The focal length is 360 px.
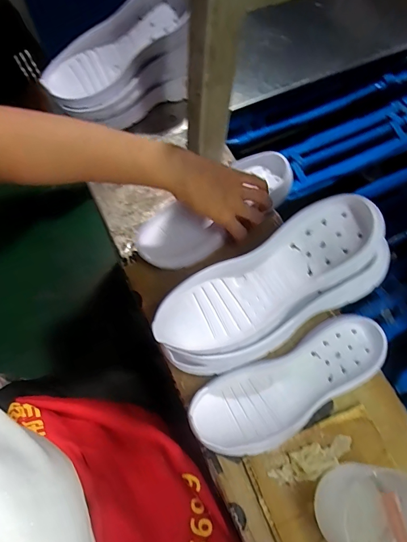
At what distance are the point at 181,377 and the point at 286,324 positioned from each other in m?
0.152

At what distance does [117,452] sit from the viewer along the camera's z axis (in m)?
0.428

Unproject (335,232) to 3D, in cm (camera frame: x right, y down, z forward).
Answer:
(14.1, -4.0, 39.3)

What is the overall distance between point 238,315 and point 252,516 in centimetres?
22.5

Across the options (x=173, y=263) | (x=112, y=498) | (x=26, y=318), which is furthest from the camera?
(x=26, y=318)

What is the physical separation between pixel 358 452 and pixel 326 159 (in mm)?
491

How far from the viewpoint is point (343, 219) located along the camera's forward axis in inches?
15.42

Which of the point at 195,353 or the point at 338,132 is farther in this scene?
the point at 338,132

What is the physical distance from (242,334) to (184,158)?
0.664 feet

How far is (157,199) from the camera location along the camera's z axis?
56.3 cm

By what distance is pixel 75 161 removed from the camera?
0.341m

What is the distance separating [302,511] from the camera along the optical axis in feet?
1.293

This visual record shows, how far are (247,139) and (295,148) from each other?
9.0 centimetres

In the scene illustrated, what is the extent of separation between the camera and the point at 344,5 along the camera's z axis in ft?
2.400

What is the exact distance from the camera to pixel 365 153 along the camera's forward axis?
0.685 m

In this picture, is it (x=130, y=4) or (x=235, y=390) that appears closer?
(x=235, y=390)

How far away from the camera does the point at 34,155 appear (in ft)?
1.044

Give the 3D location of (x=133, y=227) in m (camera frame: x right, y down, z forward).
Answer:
(-0.105, -0.064, 0.543)

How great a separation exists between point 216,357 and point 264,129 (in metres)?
0.468

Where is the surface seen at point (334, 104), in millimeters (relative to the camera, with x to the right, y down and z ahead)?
(252, -320, 721)

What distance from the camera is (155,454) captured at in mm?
457

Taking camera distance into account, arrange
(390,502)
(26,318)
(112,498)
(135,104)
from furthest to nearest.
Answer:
(26,318) → (135,104) → (112,498) → (390,502)

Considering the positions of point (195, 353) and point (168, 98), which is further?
point (168, 98)
